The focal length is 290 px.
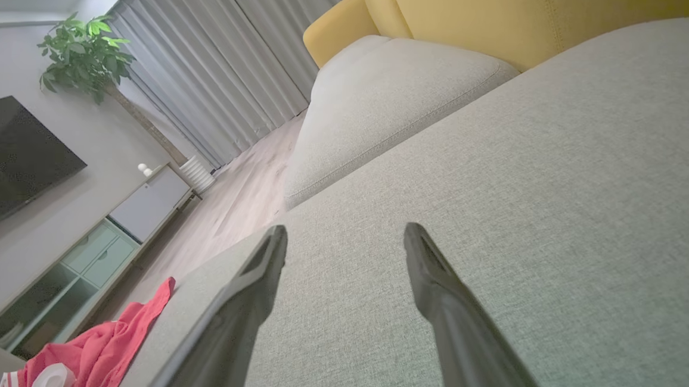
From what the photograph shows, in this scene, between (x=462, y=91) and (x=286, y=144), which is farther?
(x=286, y=144)

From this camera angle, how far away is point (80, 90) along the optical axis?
2734 millimetres

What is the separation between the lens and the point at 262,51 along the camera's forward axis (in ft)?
11.11

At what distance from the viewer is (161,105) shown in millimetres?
3572

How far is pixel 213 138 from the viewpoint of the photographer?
150.28 inches

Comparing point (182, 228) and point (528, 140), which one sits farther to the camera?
point (182, 228)

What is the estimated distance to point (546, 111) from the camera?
0.28m

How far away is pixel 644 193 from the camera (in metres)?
0.17

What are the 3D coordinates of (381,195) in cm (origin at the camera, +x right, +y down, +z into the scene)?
(4.0, 0.3, 32.4)

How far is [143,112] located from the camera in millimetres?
3293

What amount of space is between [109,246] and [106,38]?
81.61 inches

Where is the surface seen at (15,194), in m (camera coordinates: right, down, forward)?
(-2.154, 0.005, 1.803)

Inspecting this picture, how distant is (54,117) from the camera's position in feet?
7.84

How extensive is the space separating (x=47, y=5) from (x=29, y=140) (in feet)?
5.46

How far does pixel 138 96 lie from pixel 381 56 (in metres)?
3.38

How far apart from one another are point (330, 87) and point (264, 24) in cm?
256.3

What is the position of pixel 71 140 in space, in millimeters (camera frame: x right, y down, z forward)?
(-2328, -458, 2425)

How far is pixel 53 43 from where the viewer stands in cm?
254.3

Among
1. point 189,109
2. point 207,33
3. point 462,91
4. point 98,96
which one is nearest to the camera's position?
point 462,91

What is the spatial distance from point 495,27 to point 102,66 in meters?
3.46

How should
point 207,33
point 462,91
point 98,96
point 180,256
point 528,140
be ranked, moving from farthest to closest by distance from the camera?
point 207,33 → point 98,96 → point 180,256 → point 462,91 → point 528,140

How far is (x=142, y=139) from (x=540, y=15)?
3.63 metres

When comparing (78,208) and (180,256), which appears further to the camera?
(78,208)
